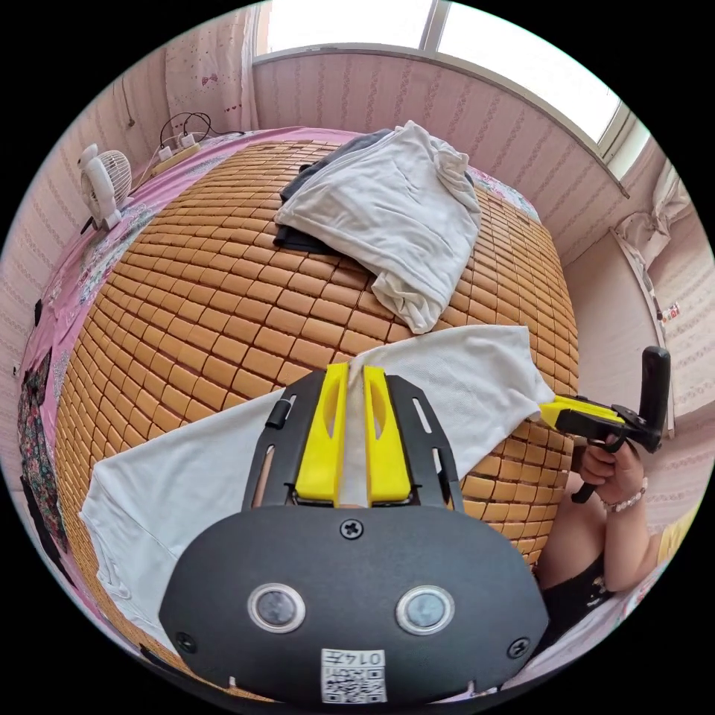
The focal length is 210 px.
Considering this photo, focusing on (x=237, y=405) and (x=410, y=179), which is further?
(x=410, y=179)

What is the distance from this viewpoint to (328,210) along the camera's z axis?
0.760 feet

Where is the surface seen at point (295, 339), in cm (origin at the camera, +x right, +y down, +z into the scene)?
(-6.9, -2.7, 21.6)

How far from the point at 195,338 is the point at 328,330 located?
164mm

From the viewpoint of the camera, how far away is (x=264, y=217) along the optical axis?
0.265 metres

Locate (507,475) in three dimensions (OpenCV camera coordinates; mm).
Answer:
(178, 133, 196)

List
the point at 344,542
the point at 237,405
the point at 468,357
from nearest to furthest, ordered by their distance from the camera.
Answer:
the point at 344,542, the point at 237,405, the point at 468,357

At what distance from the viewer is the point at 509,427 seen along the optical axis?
0.686 ft

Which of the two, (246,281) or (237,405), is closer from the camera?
(237,405)

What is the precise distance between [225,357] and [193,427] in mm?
85

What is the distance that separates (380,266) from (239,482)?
271 mm

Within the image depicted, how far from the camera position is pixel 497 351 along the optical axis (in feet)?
0.768

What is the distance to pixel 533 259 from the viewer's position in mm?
314

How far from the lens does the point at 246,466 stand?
0.172 metres

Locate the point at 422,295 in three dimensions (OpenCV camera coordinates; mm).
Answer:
(68, -76, 218)

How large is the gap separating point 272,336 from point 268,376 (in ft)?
0.145

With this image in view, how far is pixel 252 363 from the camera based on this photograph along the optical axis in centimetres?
20.4

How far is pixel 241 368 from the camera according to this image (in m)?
0.202

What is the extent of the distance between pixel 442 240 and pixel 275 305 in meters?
0.232

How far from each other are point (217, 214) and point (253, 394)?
34.5 cm

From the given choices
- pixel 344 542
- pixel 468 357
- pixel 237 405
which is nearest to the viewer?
pixel 344 542

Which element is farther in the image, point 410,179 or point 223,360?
point 410,179

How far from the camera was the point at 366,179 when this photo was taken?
0.234 m
